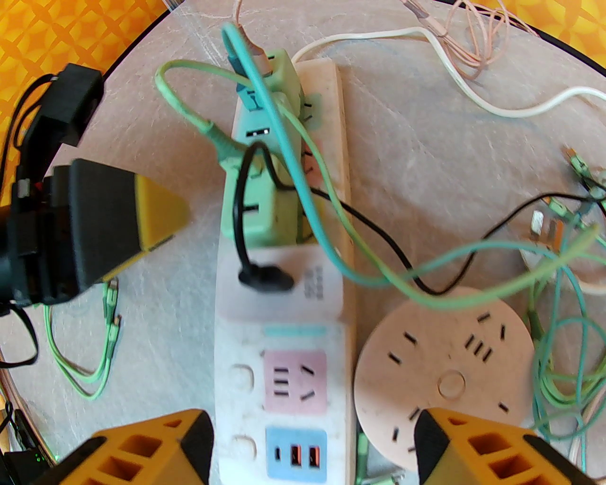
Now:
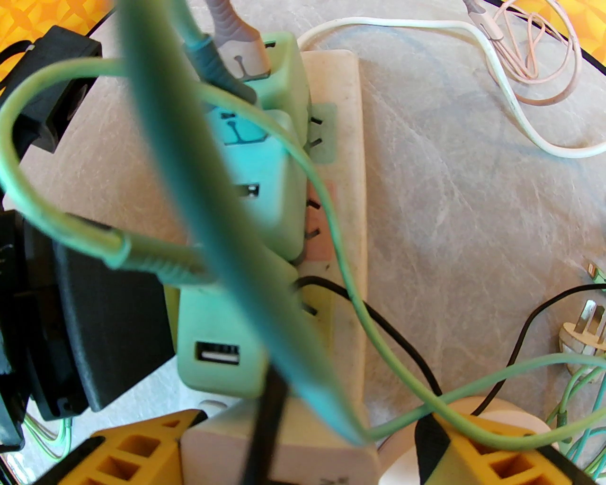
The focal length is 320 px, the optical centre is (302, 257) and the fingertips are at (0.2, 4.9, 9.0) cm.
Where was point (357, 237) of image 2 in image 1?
[337, 168]
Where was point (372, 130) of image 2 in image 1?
[359, 111]
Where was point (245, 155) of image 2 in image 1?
[261, 114]
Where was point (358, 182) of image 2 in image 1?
[337, 137]
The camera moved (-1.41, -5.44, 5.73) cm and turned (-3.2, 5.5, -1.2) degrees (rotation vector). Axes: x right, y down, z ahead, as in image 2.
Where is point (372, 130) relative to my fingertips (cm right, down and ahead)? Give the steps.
Match in image 1: (359, 111)
Lens distortion: small
With the camera's turn undone = (359, 111) rotated by (3.2, -5.5, 1.2) degrees = (332, 92)
Disparity in x = 332 - 372 = -40 px
Pixels from centre = 332 - 302 = 30 px
Depth = (focal length · move right - pixels from centre · move ahead) / disparity = (320 · (-1.41) - 30 · 5.73) / (-40) = (-451.2 - 171.9) / (-40) = -623.1 / (-40) = 15.6 cm
Right of the camera ≈ 3.7 cm
Down from the camera ≈ -6.8 cm
Offset = (right, down, depth) - fingertips = (3.7, -6.8, 15.6) - (0.2, 4.9, 9.0) = (3.5, -11.7, 6.6) cm
Between the fingers? no
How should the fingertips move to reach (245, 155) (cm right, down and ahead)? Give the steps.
Match in image 1: (261, 114)
Lens distortion: too large to triangulate
Depth by eye ≈ 9.9 cm
Right of the camera ≈ -1.9 cm
Down from the camera ≈ -3.4 cm
Offset = (right, down, depth) - fingertips = (-1.9, -3.4, 9.9) - (0.2, 4.9, 9.0) = (-2.1, -8.3, 0.9) cm
Between the fingers? no
